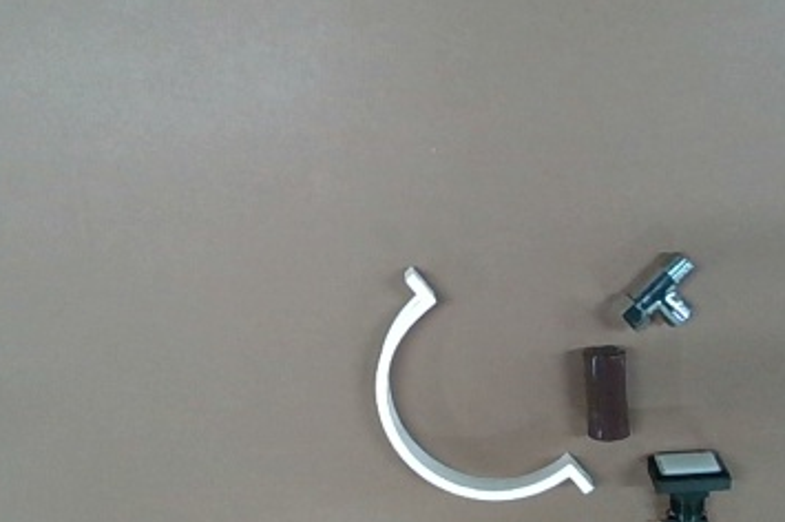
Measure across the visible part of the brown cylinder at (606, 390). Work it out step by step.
Physical size ≈ 6.6 cm
Endpoints: (604, 345), (609, 440)
Apparent size = sqrt((609 - 604)^2 + (440 - 345)^2) = 95 px
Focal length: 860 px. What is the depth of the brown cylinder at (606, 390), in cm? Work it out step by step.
Distance = focal length * physical size / apparent size = 860 * 6.6 / 95 = 59.7 cm
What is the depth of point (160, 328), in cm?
62.3
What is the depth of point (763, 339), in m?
0.595
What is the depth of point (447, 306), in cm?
60.6
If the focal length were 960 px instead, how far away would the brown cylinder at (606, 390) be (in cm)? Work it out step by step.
Distance = focal length * physical size / apparent size = 960 * 6.6 / 95 = 66.7 cm
